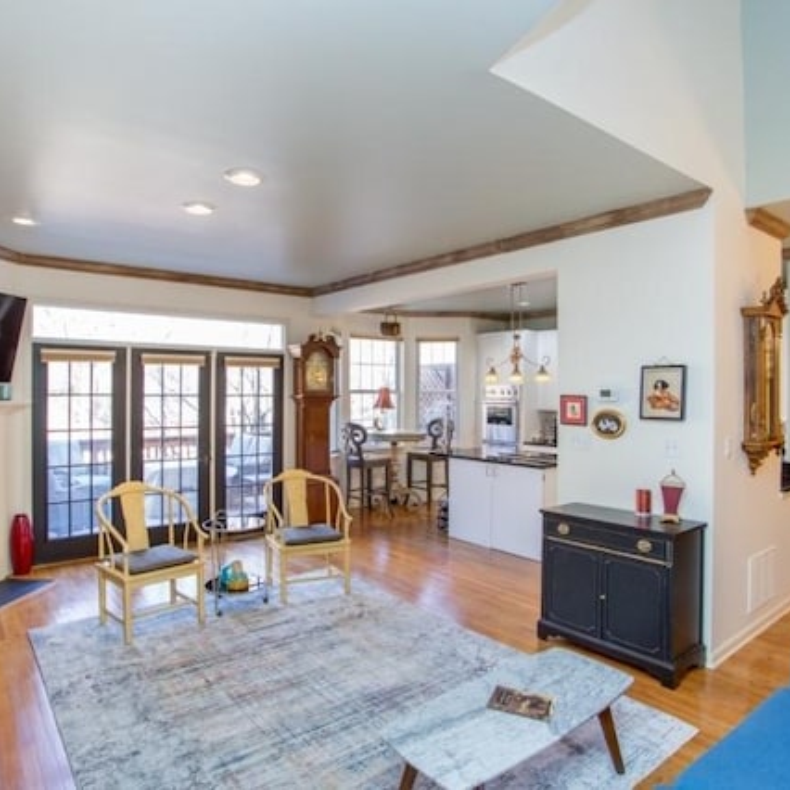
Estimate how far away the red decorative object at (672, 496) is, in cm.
347.9
